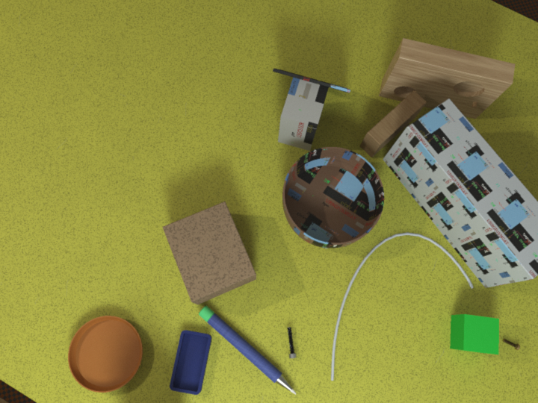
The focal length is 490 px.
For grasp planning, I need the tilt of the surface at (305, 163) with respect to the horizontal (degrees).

84

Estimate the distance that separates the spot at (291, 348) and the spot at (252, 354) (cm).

4.7

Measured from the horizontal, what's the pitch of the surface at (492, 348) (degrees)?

0

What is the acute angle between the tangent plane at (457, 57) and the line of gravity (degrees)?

90

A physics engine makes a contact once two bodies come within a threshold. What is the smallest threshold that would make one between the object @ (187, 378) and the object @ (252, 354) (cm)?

0.9

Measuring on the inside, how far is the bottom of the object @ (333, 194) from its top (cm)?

5.0

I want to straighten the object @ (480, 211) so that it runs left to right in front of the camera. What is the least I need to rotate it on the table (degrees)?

55

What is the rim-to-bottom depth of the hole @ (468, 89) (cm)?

0.6

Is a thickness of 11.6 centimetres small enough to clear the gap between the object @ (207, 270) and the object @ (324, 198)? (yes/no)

no

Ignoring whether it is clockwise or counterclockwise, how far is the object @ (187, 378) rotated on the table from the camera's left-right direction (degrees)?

80

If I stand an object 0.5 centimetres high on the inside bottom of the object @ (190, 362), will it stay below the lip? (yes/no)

yes

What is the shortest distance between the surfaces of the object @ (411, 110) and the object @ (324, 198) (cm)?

3.1

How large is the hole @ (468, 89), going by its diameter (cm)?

3.6

